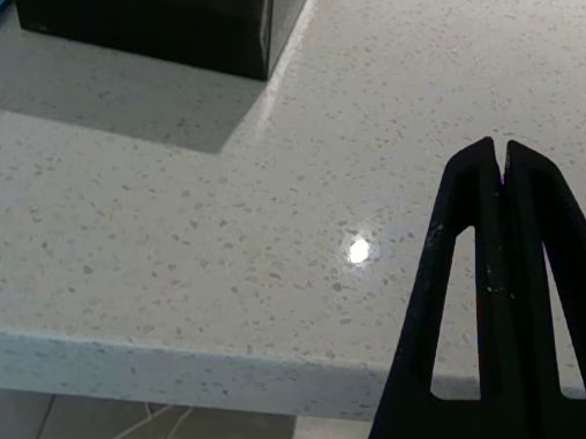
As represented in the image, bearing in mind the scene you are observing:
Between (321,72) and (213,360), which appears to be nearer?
(213,360)

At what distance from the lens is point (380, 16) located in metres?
0.468

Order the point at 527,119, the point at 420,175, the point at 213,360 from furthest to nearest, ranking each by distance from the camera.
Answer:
the point at 527,119 > the point at 420,175 > the point at 213,360

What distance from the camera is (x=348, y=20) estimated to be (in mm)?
464

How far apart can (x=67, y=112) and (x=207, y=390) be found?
161mm

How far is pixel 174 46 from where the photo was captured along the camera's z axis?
400 millimetres

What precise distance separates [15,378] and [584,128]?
299mm

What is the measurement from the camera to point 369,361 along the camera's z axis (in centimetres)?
28.9

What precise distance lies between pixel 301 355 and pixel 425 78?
20.0cm

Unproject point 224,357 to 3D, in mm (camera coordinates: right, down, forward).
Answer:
(-24, 52, 293)

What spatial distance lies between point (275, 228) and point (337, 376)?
0.251 ft

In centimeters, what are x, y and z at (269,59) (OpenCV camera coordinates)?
(-1.0, -8.3, 39.5)

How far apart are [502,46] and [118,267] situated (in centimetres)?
26.9

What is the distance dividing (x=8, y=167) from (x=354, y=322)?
171mm

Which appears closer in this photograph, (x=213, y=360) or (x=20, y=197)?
(x=213, y=360)

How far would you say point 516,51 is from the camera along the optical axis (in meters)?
0.448

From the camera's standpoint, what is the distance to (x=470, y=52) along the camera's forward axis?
44.5 cm

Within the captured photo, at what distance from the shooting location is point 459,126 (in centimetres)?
39.4

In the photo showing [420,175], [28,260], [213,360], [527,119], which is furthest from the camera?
[527,119]

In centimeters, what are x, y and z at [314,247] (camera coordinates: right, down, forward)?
(1.0, 1.2, 33.0)

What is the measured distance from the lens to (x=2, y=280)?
0.314m

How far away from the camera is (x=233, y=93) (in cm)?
40.3

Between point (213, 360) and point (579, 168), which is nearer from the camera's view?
point (213, 360)
